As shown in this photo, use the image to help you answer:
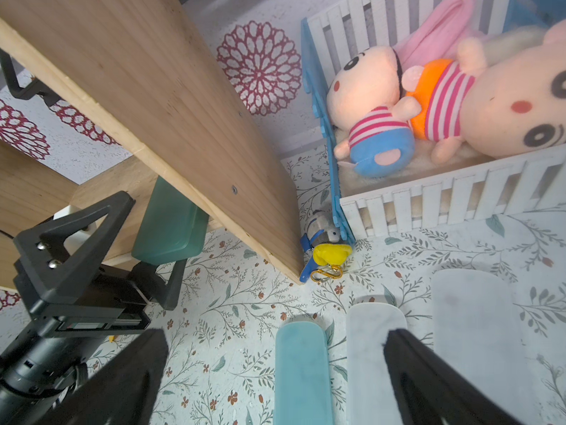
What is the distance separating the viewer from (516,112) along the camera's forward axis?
23.8 centimetres

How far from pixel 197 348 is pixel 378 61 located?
0.507m

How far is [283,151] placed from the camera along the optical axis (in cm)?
58.4

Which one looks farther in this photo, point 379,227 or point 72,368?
point 379,227

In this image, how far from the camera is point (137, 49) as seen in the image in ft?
0.570

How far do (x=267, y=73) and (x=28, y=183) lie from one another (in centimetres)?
46.1

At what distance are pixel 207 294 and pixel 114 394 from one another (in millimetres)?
429

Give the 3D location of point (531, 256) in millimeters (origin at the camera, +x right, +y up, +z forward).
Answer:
(291, -47, 288)

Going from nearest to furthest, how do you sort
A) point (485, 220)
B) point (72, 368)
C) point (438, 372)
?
point (438, 372)
point (72, 368)
point (485, 220)

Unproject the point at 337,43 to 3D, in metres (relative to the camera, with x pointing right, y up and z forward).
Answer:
(0.090, 0.263, 0.395)

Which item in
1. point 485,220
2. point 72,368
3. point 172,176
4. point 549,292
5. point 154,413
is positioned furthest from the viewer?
point 154,413

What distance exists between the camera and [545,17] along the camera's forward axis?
0.305m

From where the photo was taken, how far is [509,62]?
243 millimetres

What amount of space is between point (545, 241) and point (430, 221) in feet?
0.380

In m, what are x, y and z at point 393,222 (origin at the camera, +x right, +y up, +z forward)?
(0.157, -0.012, 0.344)

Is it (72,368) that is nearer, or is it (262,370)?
(72,368)

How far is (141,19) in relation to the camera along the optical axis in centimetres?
18.7

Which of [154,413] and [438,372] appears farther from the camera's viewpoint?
[154,413]

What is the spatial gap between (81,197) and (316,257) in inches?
17.21

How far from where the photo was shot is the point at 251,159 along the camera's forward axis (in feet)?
1.055

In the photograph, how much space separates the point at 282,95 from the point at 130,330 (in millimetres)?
454

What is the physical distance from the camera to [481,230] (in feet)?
1.058

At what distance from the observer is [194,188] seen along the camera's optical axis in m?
0.195
